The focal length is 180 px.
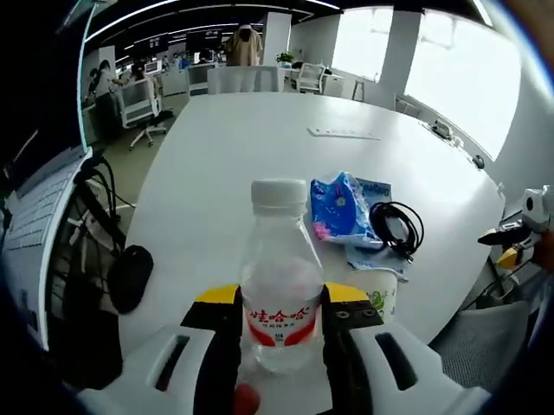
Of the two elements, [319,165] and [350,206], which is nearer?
[350,206]

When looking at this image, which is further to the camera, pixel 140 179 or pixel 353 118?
pixel 140 179

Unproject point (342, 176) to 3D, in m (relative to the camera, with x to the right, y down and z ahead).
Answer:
(0.098, -0.048, 0.286)

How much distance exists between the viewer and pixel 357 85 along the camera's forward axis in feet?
8.53

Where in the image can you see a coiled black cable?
[398,226]

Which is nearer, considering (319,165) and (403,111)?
(319,165)

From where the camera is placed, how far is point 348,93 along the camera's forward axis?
3.11 meters

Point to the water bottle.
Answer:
(280, 285)

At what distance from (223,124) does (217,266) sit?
46.2cm

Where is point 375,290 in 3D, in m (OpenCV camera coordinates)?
(0.093, 0.084, 0.153)

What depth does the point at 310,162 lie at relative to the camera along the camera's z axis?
1.310 ft

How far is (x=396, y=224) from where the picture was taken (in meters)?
0.28

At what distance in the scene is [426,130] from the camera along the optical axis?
101.6cm

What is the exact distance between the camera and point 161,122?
2086 millimetres

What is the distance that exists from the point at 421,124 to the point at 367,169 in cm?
132.9

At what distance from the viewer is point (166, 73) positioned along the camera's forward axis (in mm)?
2909

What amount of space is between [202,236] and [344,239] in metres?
0.20

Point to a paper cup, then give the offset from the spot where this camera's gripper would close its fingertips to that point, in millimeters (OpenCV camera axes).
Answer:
[381, 292], offset (102, 37, 26)

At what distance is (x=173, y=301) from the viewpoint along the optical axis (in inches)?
6.80

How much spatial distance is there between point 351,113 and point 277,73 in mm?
549
